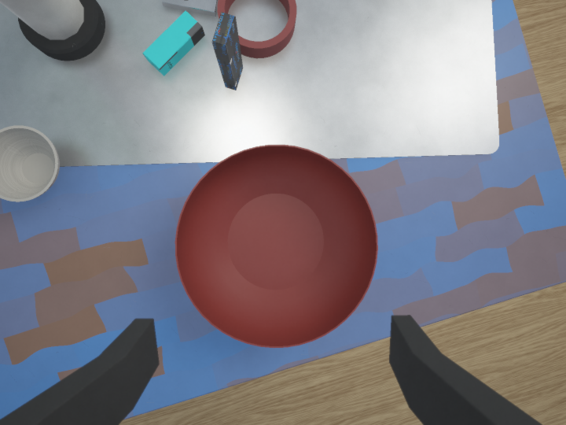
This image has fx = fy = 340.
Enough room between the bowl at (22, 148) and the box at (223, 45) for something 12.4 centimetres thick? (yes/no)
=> yes
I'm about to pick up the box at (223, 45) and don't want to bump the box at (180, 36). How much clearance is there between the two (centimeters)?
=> 4.8 centimetres
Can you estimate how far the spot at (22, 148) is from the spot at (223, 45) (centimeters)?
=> 26.7 centimetres
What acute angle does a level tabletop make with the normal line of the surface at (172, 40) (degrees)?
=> 90°
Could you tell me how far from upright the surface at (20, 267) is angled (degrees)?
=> 90°
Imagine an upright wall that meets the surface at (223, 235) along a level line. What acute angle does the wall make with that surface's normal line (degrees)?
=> 31°
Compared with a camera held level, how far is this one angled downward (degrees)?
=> 87°
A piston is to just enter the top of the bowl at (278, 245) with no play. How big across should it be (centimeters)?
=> 20.2 centimetres
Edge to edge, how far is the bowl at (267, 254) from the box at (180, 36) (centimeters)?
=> 14.3 centimetres
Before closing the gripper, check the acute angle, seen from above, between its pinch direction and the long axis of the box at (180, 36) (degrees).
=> 46°
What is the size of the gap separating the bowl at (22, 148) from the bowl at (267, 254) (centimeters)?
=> 14.8 centimetres
